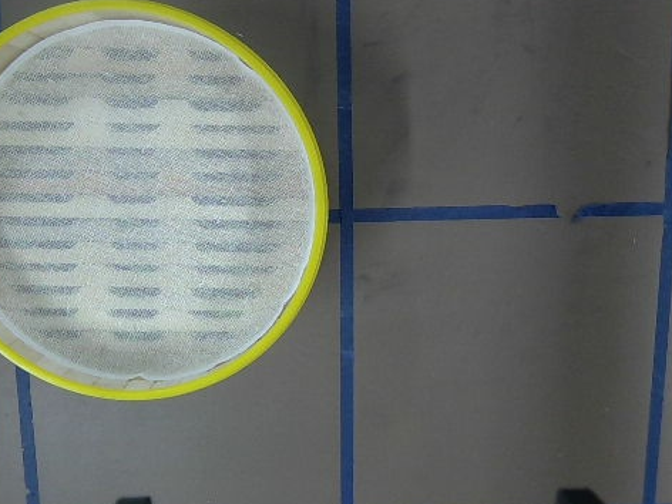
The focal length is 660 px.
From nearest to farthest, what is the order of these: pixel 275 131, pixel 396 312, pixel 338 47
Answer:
pixel 275 131
pixel 338 47
pixel 396 312

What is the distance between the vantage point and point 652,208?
1.617ft

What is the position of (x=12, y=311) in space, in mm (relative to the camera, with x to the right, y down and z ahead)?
(-197, 36, 391)

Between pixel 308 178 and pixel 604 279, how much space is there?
25.6 centimetres

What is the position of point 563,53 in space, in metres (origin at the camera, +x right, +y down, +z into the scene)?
(0.160, -0.140, 0.473)

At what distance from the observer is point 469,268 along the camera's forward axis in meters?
0.492

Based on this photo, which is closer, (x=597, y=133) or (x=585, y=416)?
(x=597, y=133)

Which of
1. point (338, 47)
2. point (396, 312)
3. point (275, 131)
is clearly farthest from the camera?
point (396, 312)

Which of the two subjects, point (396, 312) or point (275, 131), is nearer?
point (275, 131)

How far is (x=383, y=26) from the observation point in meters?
0.463

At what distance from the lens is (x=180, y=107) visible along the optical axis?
15.16 inches

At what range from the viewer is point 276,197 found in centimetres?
39.1

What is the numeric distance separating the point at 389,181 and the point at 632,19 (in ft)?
0.668

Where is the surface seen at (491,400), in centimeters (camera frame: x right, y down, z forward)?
(11.9, 11.4, 50.8)

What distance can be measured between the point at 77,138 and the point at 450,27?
263mm

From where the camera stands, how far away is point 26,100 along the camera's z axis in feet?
1.221

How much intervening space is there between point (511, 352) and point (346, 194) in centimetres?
17.4

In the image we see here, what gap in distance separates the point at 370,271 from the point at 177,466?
212 mm

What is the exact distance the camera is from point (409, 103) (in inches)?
18.57

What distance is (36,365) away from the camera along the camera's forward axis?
0.378 m

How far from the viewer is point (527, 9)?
1.532 feet

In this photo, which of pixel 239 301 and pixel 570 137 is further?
pixel 570 137

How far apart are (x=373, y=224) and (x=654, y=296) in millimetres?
218
